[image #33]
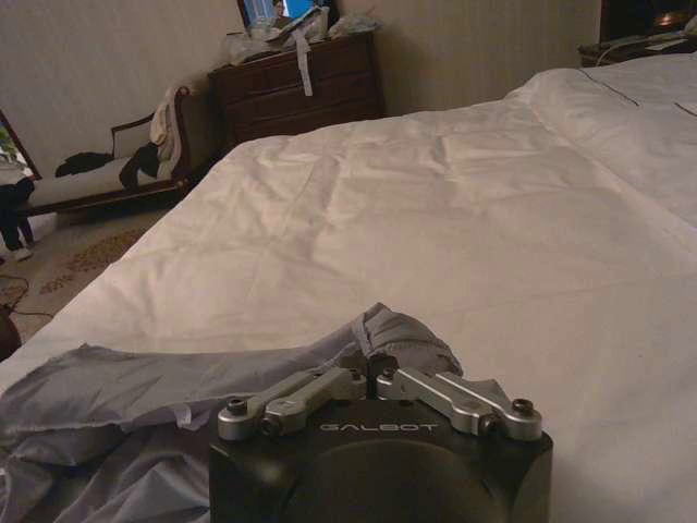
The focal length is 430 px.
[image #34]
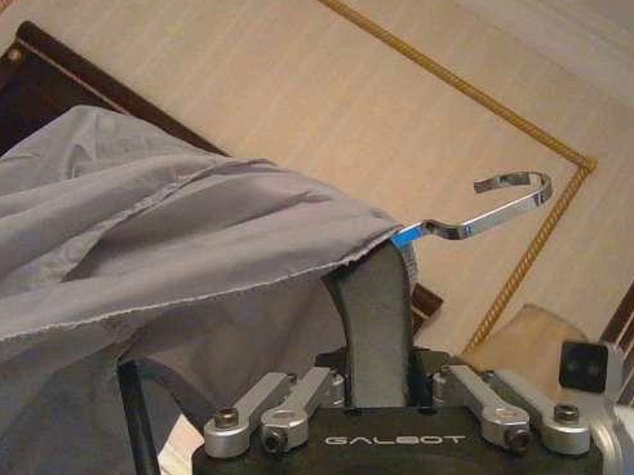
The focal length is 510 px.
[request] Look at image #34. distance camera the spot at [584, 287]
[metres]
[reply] About 1.85 meters
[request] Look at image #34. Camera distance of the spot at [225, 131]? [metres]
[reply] About 2.06 meters
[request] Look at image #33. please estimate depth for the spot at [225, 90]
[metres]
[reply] About 3.03 meters
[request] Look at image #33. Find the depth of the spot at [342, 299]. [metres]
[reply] About 0.63 meters
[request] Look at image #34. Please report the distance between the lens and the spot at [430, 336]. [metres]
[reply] About 1.84 meters
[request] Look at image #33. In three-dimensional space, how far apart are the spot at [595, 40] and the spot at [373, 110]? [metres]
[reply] About 1.74 meters
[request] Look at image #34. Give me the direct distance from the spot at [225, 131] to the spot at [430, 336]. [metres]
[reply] About 1.13 meters
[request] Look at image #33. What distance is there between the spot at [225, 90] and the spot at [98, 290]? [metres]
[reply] About 2.59 meters
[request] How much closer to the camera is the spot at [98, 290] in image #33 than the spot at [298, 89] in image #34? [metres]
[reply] 1.26 meters
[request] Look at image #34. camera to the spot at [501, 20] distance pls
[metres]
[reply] About 2.09 meters
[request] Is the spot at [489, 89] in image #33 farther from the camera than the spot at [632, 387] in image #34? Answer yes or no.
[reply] Yes
